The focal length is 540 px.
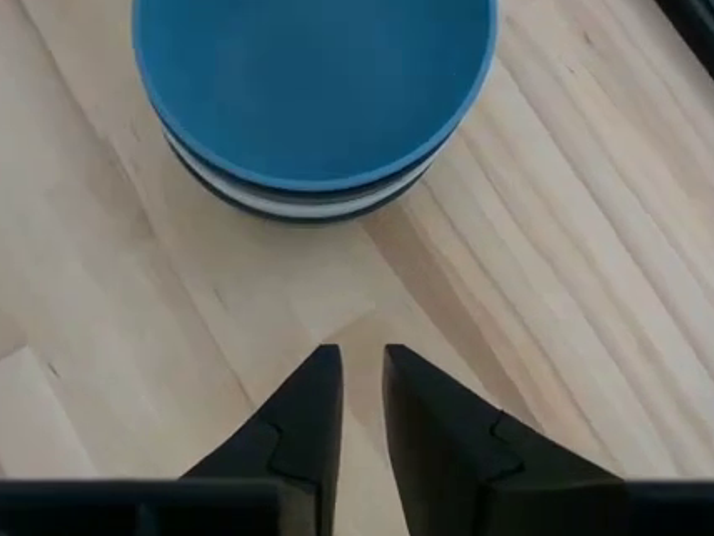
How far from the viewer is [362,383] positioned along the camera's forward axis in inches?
12.55

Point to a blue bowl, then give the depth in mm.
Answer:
(314, 59), 264 mm

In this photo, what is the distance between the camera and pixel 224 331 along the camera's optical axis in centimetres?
31.1

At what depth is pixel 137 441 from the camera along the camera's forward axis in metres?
0.292

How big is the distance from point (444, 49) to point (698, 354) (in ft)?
0.851

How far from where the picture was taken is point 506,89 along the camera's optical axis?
1.226 feet

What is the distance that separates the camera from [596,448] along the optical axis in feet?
1.098

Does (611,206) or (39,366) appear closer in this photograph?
(39,366)

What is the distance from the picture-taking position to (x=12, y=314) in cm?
29.3

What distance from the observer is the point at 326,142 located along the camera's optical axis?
0.841 ft

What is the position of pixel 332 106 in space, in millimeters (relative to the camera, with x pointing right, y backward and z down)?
(-12, -261, -78)

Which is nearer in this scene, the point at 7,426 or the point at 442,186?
the point at 7,426

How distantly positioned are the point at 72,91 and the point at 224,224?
0.418 ft

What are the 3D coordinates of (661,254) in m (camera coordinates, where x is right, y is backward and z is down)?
(0.199, -0.369, -0.009)

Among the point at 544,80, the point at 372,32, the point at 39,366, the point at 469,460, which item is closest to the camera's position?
the point at 469,460

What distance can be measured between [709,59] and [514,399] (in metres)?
0.282

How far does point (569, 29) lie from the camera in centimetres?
39.2
